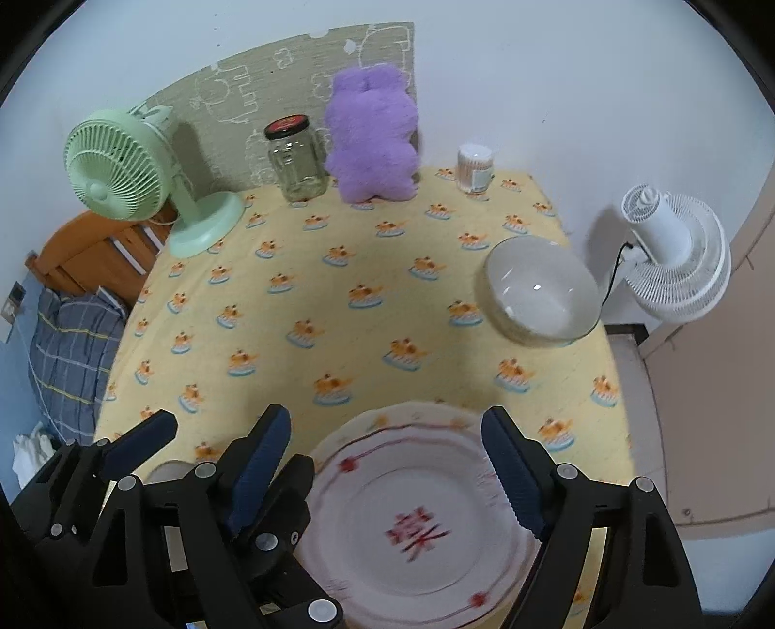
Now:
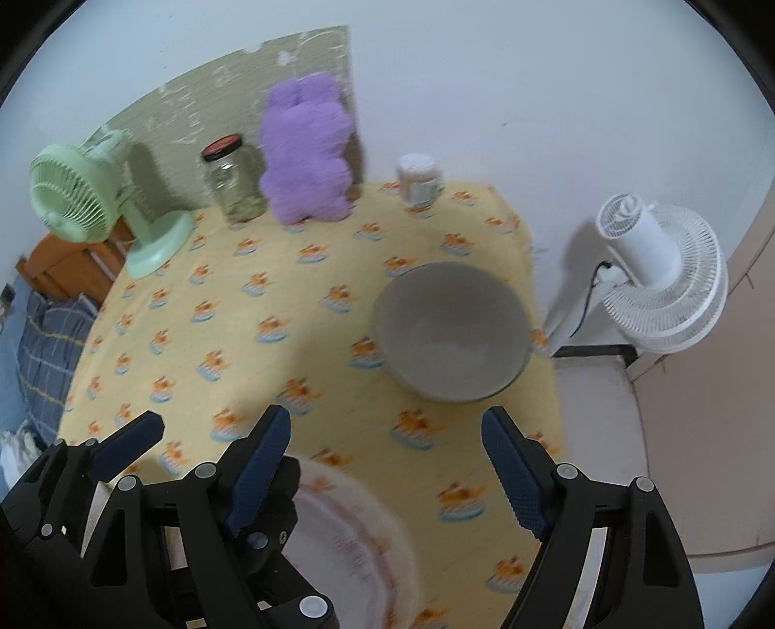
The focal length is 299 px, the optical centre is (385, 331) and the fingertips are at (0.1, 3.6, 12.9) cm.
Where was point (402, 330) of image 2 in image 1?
[492, 293]
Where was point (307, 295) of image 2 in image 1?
[394, 265]
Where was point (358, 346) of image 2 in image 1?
[453, 308]
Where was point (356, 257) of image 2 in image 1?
[432, 233]
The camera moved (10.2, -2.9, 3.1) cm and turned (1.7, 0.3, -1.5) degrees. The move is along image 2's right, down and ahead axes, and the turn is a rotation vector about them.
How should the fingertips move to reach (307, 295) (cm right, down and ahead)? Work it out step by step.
Match in image 1: (394, 265)
Lens distortion: small
Corrected for the turn = (394, 265) rotated by (-1.7, -0.3, 1.5) degrees = (394, 274)
Disparity in x = 394 - 307 = 87 px
Pixels from centre = 394 - 385 = 9 px
Depth = (focal length * move right - pixels from centre * move ahead) / disparity = (299 * 10.2 - 9 * 3.1) / 87 = (3049.8 - 27.9) / 87 = 3021.9 / 87 = 34.7 cm
Right of the camera: about -9.3 cm
Down from the camera: about -4.3 cm
Offset = (right, down, depth) - fingertips = (-9.3, -4.3, 34.7) - (0.1, 3.6, 12.9) = (-9.4, -7.9, 21.8) cm
If I closed now, would that point be between the fingertips? no
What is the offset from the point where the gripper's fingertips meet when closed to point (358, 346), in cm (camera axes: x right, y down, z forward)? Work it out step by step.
Match in image 1: (453, 308)
Lens distortion: small
Corrected for the turn = (453, 308) rotated by (-1.7, -0.3, 1.5) degrees = (452, 319)
Disparity in x = 452 - 358 = 94 px
Pixels from centre = 452 - 385 = 67 px
Depth = (focal length * move right - pixels from centre * move ahead) / disparity = (299 * 10.2 - 67 * 3.1) / 94 = (3049.8 - 207.7) / 94 = 2842.1 / 94 = 30.2 cm
Right of the camera = (x - centre x) * depth / focal length = (358 - 385) * 30.2 / 299 = -2.7 cm
Down from the camera = (y - centre y) * depth / focal length = (346 - 331) * 30.2 / 299 = 1.5 cm
Offset = (right, down, depth) - fingertips = (-2.7, 1.5, 30.2) - (0.1, 3.6, 12.9) = (-2.8, -2.1, 17.3) cm
If I closed now, would that point be between the fingertips? no
